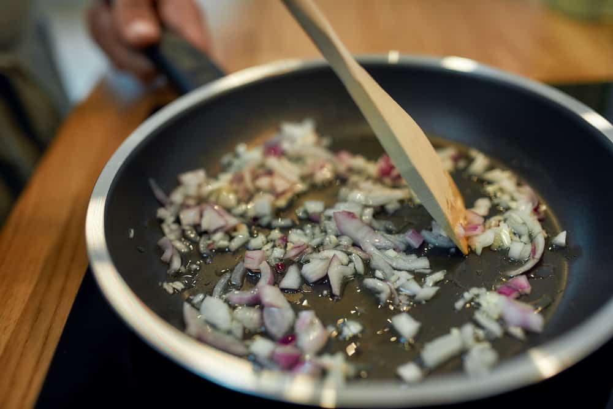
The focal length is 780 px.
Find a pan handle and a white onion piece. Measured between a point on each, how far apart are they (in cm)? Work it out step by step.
Pan handle: at (182, 62), depth ≈ 49.4 cm
White onion piece: at (211, 333), depth ≈ 35.9 cm
Offset across the image ≈ 15.4 cm
Depth offset = 49.4 - 35.9 = 13.5 cm
Distance = √(offset across the image² + depth offset²) = √(15.4² + 13.5²) = 20.5 cm
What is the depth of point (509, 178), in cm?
45.2
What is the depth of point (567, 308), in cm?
36.8
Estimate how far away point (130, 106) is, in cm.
54.2
